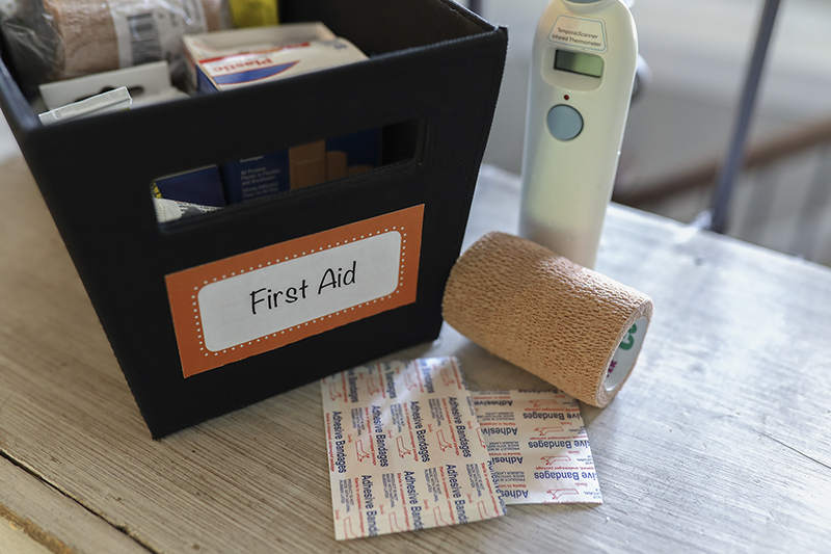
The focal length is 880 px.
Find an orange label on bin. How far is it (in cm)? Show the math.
Location: (294, 290)
Opposite edges: (176, 330), (419, 246)
Span in the image = √((419 − 176)² + (330 − 246)²) = 257 px
Real span ≈ 8.9 cm
Depth = focal length × real span ÷ span in the image = 880 × 8.9 ÷ 257 = 30.5 cm
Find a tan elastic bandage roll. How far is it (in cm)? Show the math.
Location: (548, 316)
Opposite edges: (453, 268), (636, 360)
Span in the image = √((636 − 453)² + (360 − 268)²) = 205 px
Real span ≈ 7.6 cm
Depth = focal length × real span ÷ span in the image = 880 × 7.6 ÷ 205 = 32.6 cm
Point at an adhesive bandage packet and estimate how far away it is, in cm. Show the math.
Location: (406, 449)
Opposite edges: (363, 366), (444, 524)
Span in the image = √((444 − 363)² + (524 − 366)²) = 178 px
Real span ≈ 6.3 cm
Depth = focal length × real span ÷ span in the image = 880 × 6.3 ÷ 178 = 31.1 cm
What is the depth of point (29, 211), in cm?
42.0
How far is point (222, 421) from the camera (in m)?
0.33
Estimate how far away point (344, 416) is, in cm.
32.8
